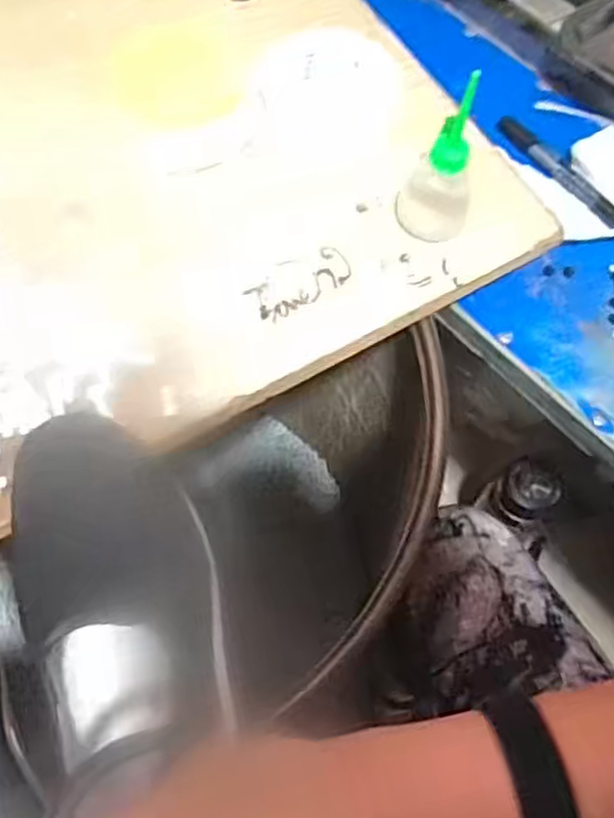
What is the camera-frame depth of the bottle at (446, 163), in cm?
45.7
